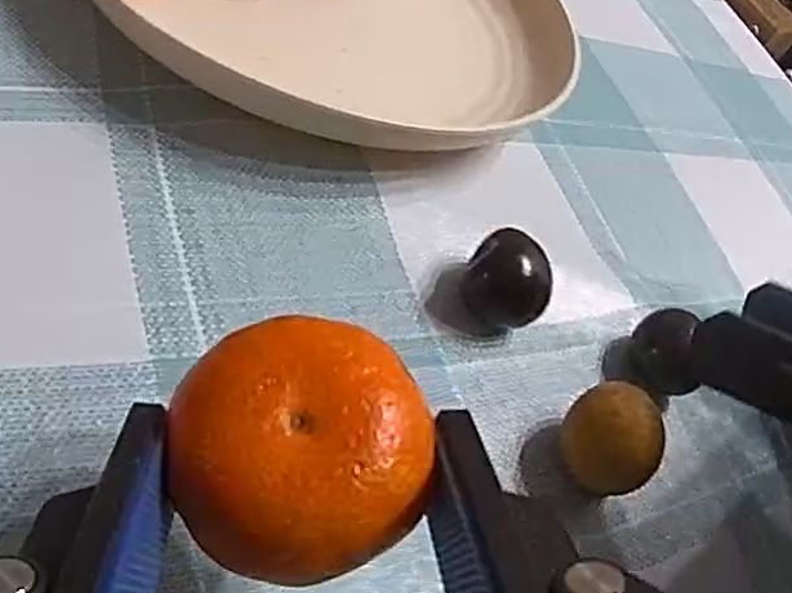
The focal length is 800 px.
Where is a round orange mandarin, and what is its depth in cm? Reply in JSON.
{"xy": [299, 449], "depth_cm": 10.4}
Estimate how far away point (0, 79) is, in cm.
21.0
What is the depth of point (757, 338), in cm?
16.8
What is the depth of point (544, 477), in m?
0.188
